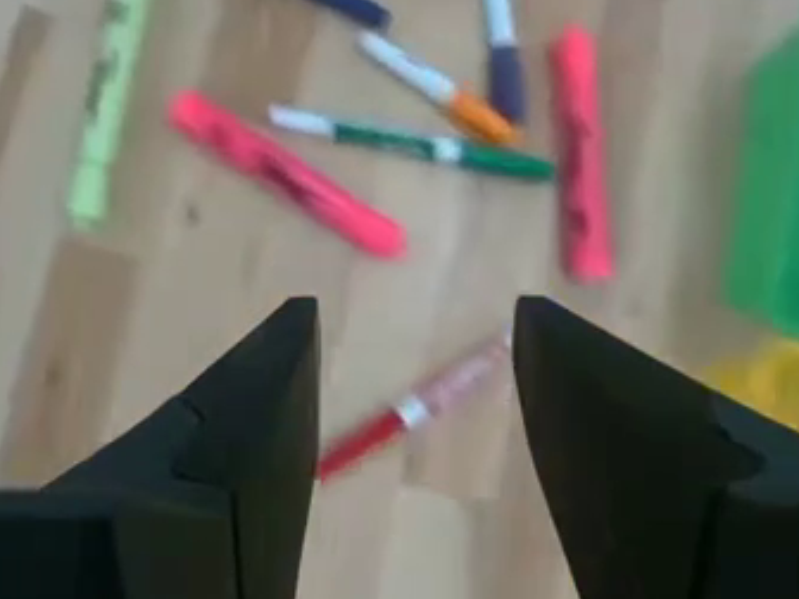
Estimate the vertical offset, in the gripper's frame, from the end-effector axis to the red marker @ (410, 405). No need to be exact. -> Down 16 cm
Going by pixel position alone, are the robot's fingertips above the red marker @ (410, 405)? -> Yes
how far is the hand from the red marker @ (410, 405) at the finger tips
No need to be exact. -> Approx. 25 cm
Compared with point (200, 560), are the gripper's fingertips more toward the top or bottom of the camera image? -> Top
